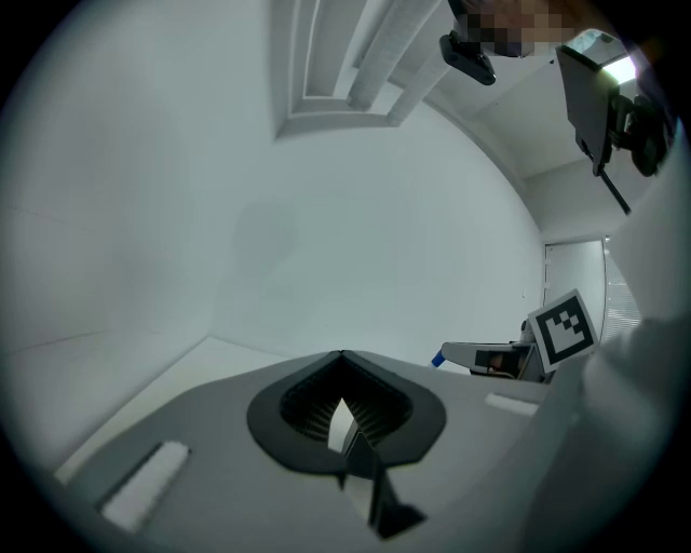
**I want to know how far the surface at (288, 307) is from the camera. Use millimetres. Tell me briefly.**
The camera is separated from the surface at (288, 307) by 557 millimetres.

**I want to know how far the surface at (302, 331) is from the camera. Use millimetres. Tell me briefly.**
The camera is separated from the surface at (302, 331) by 570 millimetres.

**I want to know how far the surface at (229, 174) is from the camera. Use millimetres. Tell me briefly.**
The camera is separated from the surface at (229, 174) by 378 millimetres.

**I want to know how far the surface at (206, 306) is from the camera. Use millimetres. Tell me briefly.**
The camera is separated from the surface at (206, 306) by 436 millimetres.

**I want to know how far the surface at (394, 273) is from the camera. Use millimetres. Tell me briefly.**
The camera is separated from the surface at (394, 273) by 674 millimetres.

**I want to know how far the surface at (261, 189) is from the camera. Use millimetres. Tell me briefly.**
The camera is separated from the surface at (261, 189) by 526 millimetres.

